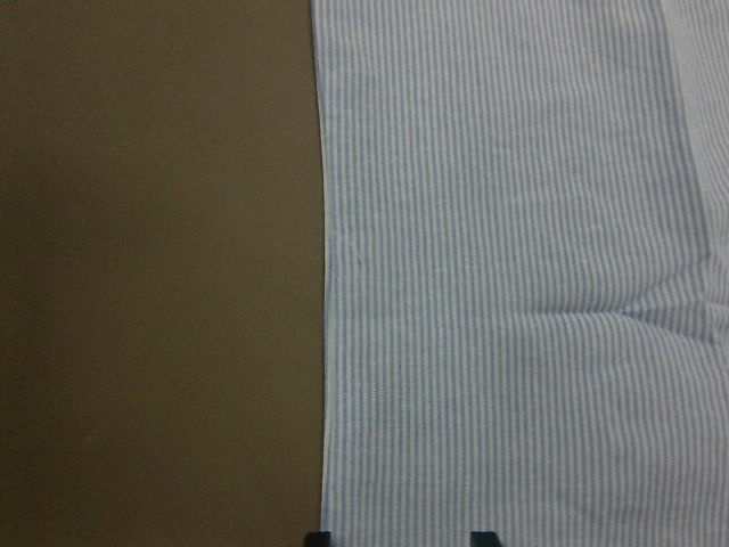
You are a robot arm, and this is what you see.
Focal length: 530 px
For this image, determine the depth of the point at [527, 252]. 17.6 cm
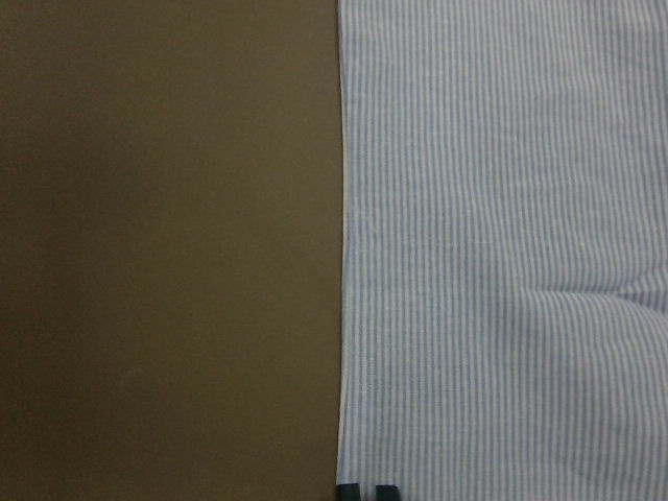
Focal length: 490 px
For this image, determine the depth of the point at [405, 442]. 15.8 cm
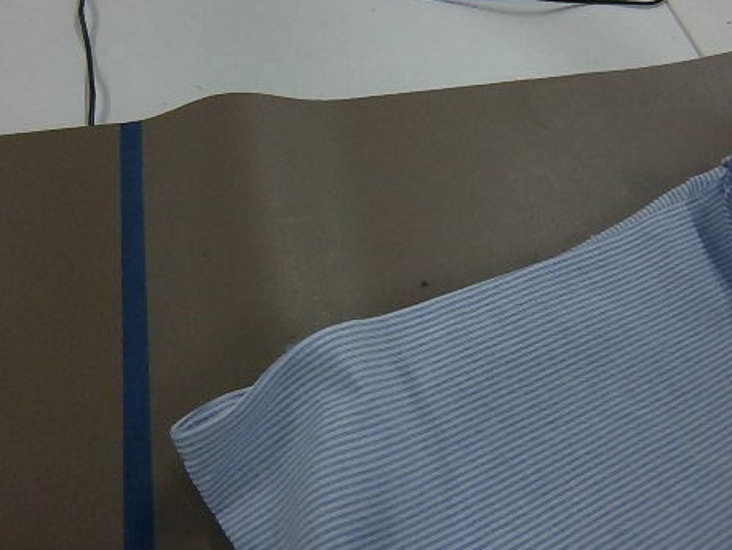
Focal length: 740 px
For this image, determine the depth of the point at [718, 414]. 28.6 cm
